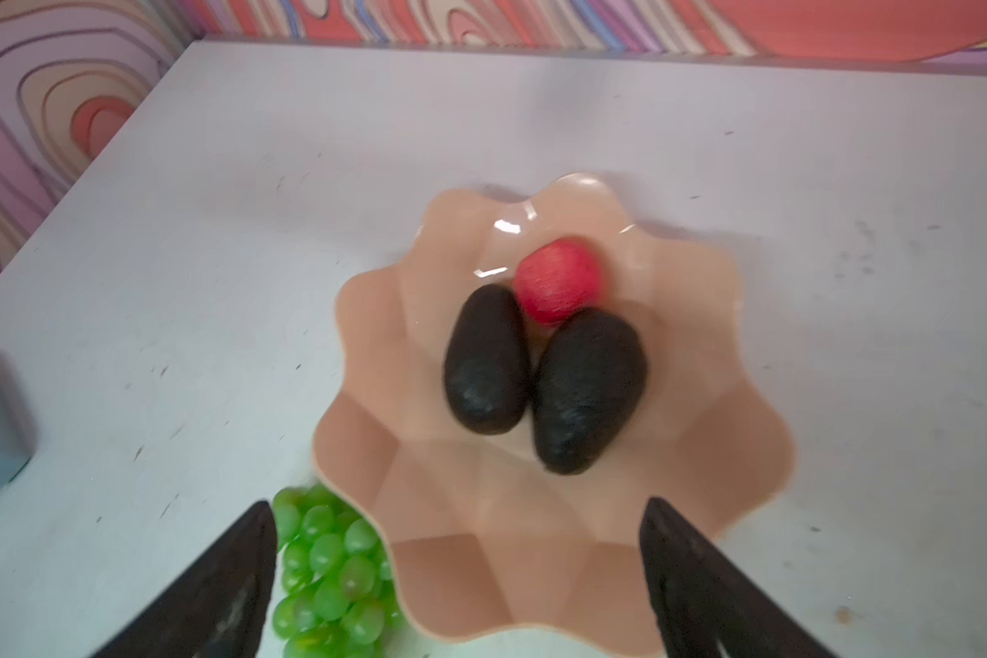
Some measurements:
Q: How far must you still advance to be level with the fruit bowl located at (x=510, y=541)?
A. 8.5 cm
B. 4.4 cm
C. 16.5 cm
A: A. 8.5 cm
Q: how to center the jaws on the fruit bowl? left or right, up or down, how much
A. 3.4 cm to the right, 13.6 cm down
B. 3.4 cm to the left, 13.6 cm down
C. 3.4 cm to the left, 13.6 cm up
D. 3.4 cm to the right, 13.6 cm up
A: A. 3.4 cm to the right, 13.6 cm down
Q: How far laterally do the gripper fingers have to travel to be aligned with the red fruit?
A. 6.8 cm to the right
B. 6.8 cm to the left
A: A. 6.8 cm to the right
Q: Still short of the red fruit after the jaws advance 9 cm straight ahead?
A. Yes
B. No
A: A. Yes
